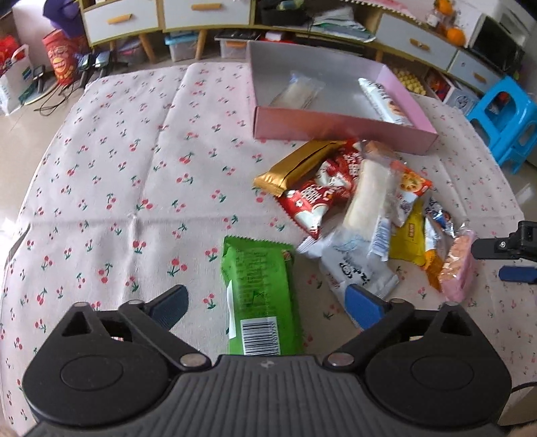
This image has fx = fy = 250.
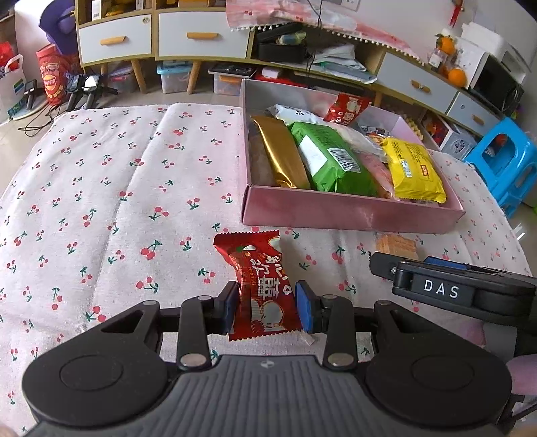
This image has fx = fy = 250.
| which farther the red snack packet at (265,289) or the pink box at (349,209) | The pink box. |
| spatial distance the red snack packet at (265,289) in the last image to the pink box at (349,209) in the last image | 0.102 m. |
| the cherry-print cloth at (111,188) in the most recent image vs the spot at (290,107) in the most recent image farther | The spot at (290,107) in the most recent image. |
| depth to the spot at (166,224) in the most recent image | 0.194 m. |
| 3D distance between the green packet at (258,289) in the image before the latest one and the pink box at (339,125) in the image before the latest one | 0.202 m. |
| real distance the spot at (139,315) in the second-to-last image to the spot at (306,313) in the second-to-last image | 0.137 m. |
